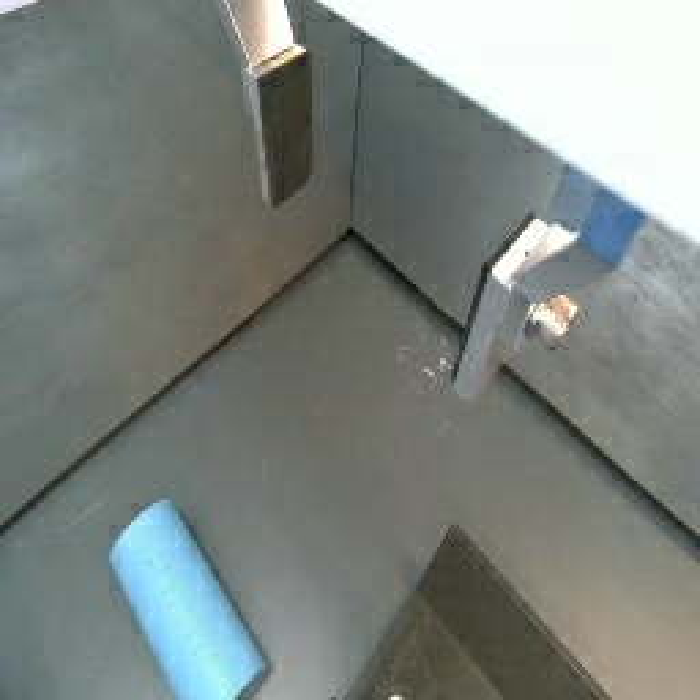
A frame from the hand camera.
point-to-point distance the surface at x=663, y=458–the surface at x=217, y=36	39.9 cm
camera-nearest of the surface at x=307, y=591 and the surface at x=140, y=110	the surface at x=307, y=591
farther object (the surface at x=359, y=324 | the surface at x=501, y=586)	the surface at x=359, y=324
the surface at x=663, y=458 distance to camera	28.4 cm
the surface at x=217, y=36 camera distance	33.6 cm
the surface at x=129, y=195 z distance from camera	30.8 cm
